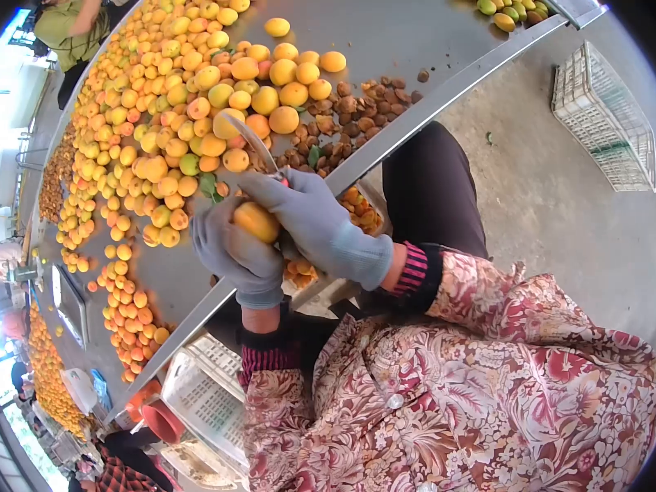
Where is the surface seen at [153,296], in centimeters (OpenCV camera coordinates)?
(-40.9, 11.4, 48.2)

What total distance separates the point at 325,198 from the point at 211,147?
24.4 centimetres

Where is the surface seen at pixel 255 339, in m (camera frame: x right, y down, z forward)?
(-0.081, 0.105, 0.263)

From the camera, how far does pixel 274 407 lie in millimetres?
247

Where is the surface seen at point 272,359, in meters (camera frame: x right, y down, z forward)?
(-0.062, 0.128, 0.262)

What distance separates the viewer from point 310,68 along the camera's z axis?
11.94 inches

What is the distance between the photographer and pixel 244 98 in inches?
12.23

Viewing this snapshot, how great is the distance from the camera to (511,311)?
155 mm

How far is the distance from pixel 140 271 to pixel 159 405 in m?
0.66

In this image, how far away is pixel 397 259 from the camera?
0.20 metres

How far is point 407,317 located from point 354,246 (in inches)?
4.29

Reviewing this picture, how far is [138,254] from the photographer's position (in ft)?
1.49

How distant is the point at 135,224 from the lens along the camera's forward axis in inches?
17.38

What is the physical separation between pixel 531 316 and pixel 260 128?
0.39 metres

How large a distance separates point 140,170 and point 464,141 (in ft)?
2.72

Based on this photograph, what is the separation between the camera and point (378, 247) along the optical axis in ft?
0.64

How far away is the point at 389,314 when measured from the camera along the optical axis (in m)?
0.27

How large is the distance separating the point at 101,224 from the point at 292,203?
68.1 centimetres
